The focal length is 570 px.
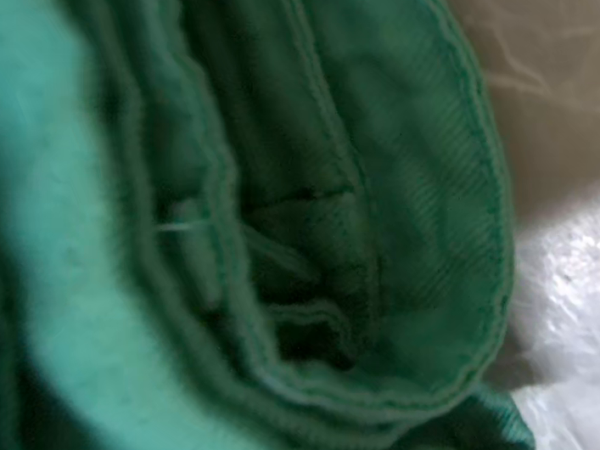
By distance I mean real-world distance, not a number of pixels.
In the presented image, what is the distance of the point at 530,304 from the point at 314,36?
60 millimetres

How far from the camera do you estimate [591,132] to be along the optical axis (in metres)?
0.081

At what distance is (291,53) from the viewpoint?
0.293ft

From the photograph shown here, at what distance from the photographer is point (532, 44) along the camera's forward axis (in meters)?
0.080

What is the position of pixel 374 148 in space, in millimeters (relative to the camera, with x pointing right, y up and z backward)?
(13, 12, -93)

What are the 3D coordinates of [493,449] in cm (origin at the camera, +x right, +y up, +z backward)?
(3.9, -4.2, -11.0)

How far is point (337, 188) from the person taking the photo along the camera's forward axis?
0.095m

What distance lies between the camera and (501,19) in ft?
0.265

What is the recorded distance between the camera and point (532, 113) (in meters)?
0.085

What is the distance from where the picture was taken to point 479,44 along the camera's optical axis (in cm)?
8.5

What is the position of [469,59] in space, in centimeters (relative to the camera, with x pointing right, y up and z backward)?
(2.6, 2.3, -8.2)

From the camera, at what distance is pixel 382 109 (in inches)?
3.54

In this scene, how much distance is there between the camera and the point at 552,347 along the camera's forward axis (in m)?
0.106
